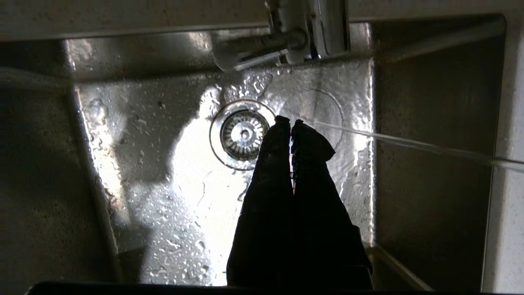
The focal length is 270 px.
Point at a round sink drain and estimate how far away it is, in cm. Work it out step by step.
Location: (242, 122)
Edge pixels: (224, 163), (253, 100)
Apparent span = sqrt((253 - 224)**2 + (163 - 100)**2) = 69 px
True span ~ 11.7 cm
Depth = focal length * true span / apparent span = 270 * 11.7 / 69 = 45.8 cm
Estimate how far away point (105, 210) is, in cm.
41.8
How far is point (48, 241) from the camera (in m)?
0.294
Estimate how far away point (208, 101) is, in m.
0.425
